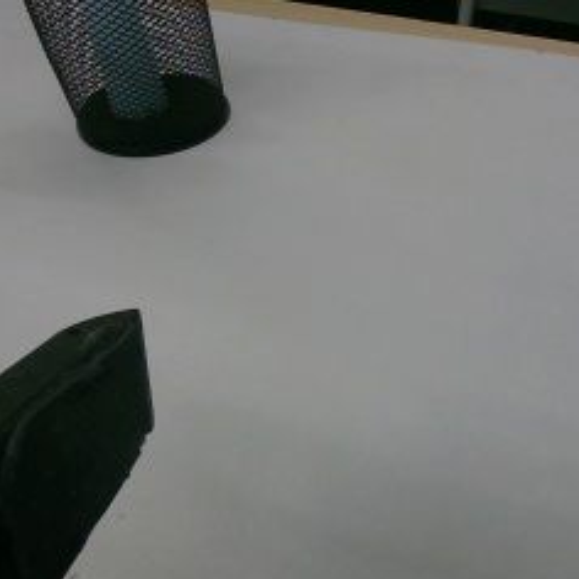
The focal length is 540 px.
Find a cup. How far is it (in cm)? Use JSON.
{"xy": [136, 65], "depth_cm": 24.4}
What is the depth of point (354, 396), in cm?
17.9
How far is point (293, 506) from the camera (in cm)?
15.3
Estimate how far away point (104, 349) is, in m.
0.07
